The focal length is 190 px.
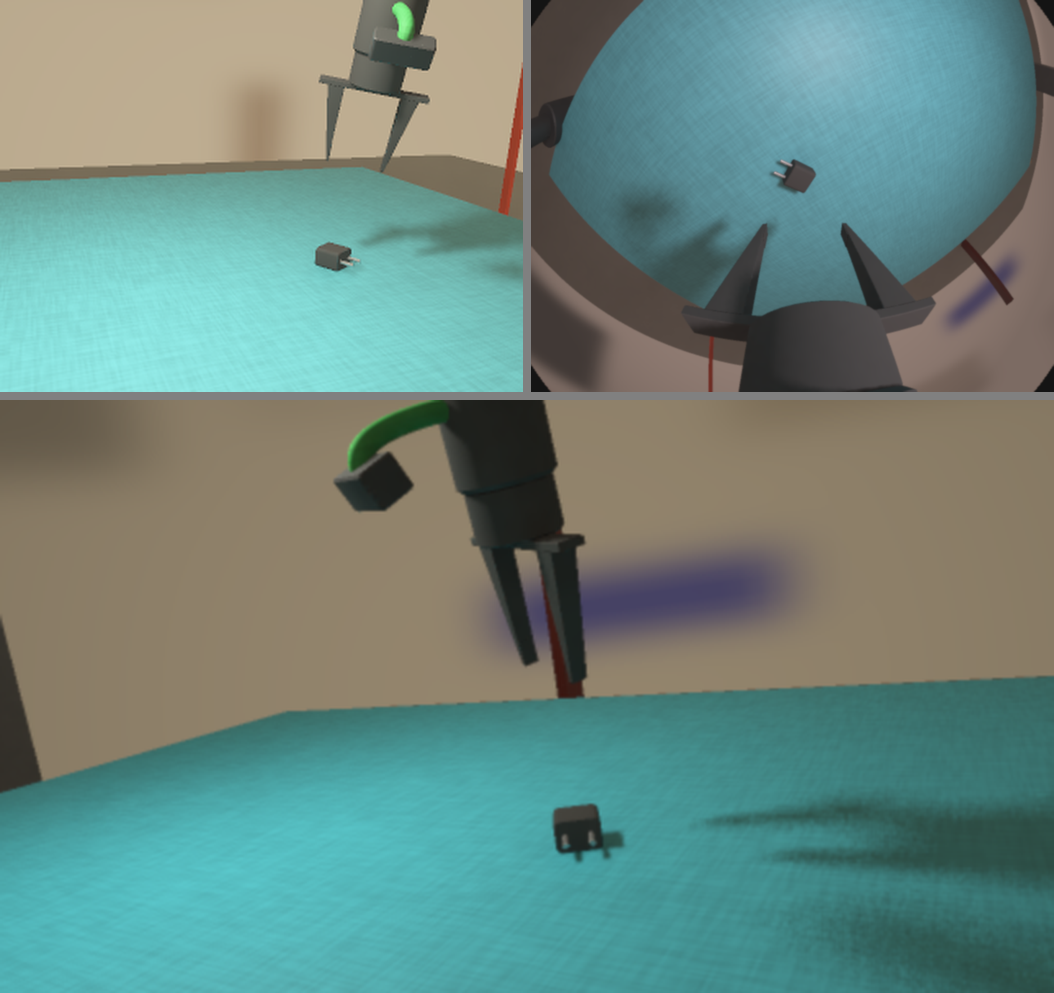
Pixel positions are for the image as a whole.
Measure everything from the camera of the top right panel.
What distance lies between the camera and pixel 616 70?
5.88 inches

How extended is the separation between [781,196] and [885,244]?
280mm

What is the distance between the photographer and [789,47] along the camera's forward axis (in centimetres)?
18.9

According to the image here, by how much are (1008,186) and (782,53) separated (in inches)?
36.47

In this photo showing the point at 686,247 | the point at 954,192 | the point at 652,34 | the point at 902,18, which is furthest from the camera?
the point at 954,192

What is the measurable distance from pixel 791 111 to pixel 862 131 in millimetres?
109

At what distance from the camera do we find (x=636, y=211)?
0.270 meters

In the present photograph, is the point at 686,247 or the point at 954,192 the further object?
the point at 954,192

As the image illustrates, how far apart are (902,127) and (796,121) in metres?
0.173

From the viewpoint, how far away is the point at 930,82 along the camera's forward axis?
0.224 m

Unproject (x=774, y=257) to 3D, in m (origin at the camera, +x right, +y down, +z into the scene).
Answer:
(-0.037, 0.123, 0.371)

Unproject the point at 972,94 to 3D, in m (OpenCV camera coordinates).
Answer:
(0.373, -0.209, 0.236)

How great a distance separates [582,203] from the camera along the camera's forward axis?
23.5cm

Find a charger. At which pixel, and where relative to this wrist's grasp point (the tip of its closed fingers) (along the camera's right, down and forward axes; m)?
[796, 175], offset (-0.004, -0.054, 0.096)

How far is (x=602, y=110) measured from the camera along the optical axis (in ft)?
0.561

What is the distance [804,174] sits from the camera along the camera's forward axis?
0.256 meters

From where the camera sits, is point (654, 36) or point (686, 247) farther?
point (686, 247)

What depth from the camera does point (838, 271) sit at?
432mm
